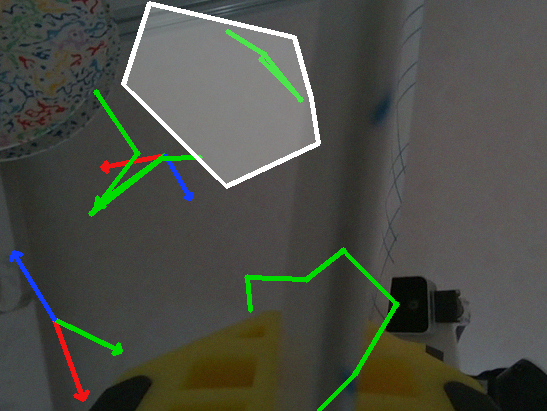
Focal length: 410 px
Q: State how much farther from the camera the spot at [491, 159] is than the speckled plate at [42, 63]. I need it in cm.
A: 23.1
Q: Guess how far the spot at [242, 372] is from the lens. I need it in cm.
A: 7.1
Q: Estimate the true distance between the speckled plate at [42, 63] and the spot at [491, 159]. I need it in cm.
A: 60.9
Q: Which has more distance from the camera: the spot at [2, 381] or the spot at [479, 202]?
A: spot at [479, 202]
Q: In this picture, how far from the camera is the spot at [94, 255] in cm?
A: 65.3
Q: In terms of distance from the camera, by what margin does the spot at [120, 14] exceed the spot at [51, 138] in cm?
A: 23.9
